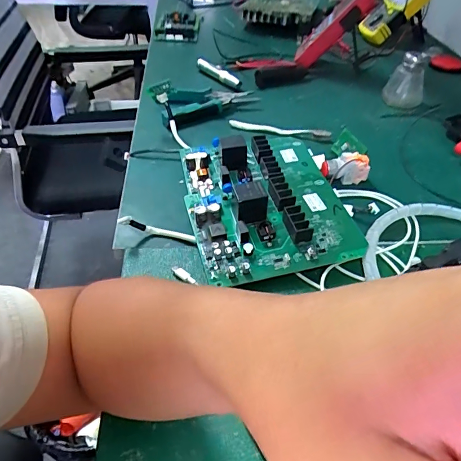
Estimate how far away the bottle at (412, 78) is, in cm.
79.4
